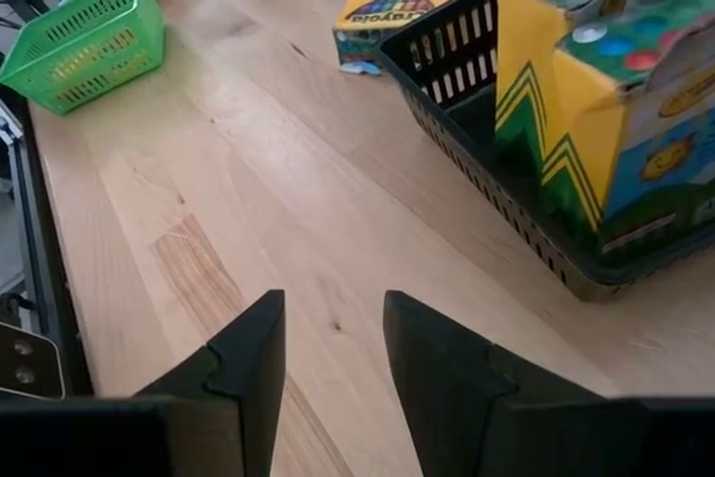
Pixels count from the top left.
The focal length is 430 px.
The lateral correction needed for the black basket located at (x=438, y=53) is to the right.
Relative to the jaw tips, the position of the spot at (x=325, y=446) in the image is lower.
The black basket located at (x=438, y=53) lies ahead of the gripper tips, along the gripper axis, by 15 cm.
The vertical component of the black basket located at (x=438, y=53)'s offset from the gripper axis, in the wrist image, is 7 cm up.
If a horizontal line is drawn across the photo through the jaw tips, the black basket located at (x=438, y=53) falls above it.
